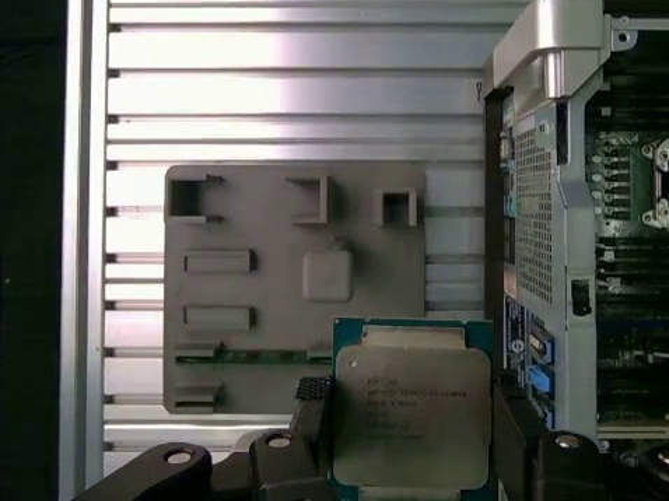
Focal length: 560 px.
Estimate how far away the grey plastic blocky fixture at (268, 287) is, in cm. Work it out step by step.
Actual span: about 21.7 cm
Edges: (165, 287), (424, 287)
Span in pixels = 424 - 165 = 259 px
Depth = focal length * actual span / span in pixels = 560 * 21.7 / 259 = 46.9 cm
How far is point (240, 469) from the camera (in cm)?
10.7
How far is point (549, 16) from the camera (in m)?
0.310
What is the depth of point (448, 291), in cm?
47.3
